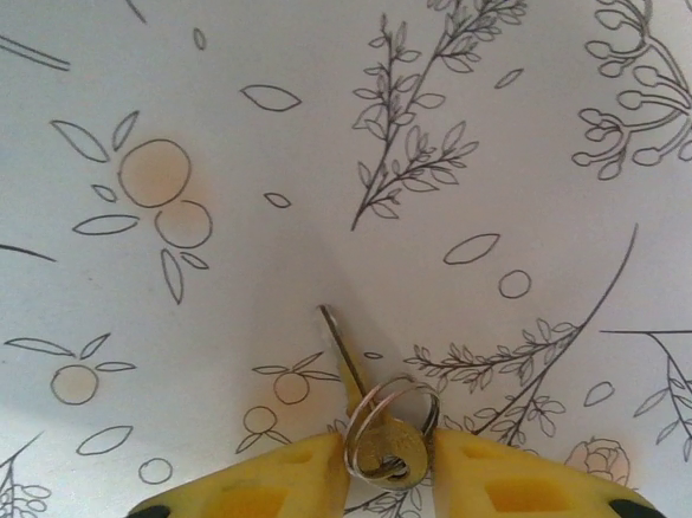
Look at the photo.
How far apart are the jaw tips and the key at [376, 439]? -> 0.006 meters.
